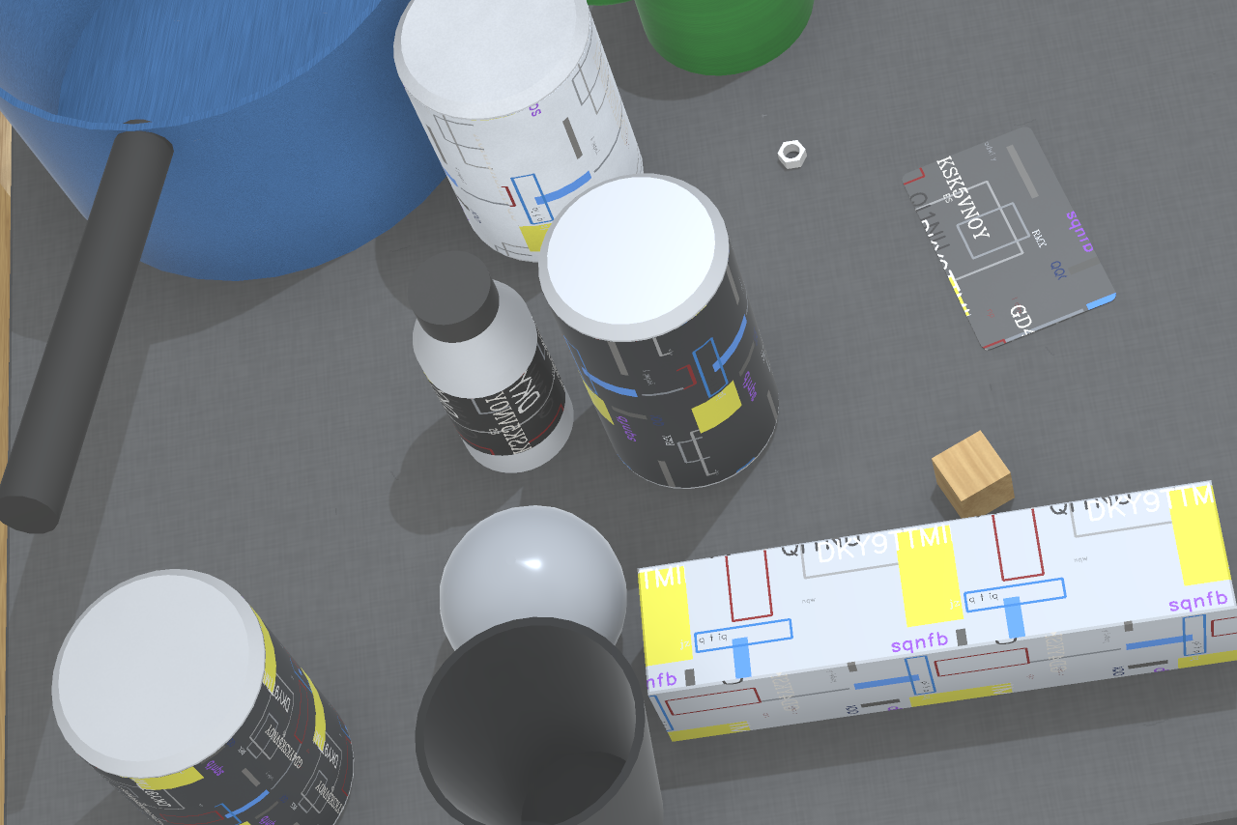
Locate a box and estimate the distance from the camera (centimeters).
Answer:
[938, 612], 88.6 centimeters

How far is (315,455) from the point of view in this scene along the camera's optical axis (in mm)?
1020

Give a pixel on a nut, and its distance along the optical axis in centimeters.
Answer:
[791, 148], 103.9 centimeters

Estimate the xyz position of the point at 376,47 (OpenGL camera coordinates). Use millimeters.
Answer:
(-90, 136, -982)

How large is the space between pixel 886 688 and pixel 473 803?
0.148 meters

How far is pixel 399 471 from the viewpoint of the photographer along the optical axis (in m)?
1.009

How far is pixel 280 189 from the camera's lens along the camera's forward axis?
1.011m

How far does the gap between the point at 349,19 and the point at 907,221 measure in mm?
262

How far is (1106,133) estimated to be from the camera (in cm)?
101.5

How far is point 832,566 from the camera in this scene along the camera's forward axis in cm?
90.2

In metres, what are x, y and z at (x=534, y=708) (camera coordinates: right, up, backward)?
(-0.029, -0.102, -0.907)

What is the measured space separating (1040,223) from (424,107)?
0.239 meters

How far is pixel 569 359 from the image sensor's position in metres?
1.017

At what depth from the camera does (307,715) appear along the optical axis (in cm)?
90.3

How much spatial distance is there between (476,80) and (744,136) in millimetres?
142

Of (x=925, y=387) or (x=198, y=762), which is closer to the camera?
(x=198, y=762)

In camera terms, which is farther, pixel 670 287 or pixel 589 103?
pixel 589 103

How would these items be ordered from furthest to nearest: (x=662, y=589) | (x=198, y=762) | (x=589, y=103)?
(x=589, y=103), (x=662, y=589), (x=198, y=762)

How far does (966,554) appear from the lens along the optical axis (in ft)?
2.934
